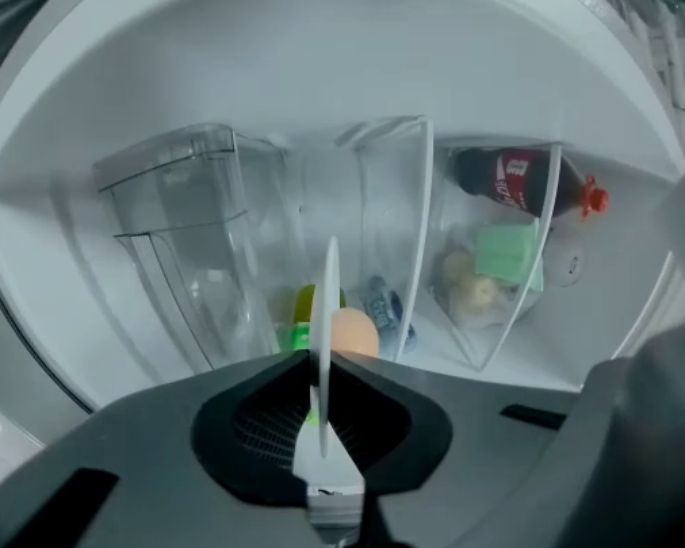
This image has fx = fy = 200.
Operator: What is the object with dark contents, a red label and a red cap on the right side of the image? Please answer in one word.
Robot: Bottle
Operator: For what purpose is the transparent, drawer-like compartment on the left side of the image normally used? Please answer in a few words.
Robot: Storing items inside it
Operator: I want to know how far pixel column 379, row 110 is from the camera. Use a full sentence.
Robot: Pixel column 379, row 110 appears at a camera distance of 13.1 centimetres.
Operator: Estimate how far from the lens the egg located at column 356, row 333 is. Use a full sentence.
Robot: The camera's distance to the egg located at column 356, row 333 comes out to 13.5 centimetres.
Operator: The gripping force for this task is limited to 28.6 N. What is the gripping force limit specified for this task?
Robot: The gripping force limit is 28.6 N.
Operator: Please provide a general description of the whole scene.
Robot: The view shows a pale interior, resembling that of a refrigerator, with transparent compartments and dividers. A dark drink with a red label, a pale green item and some pale rounded items are on the right, while a peach-coloured rounded object and green and yellowish items are near the centre. A grey and black gripper with a white finger occupies the lower part of the image.
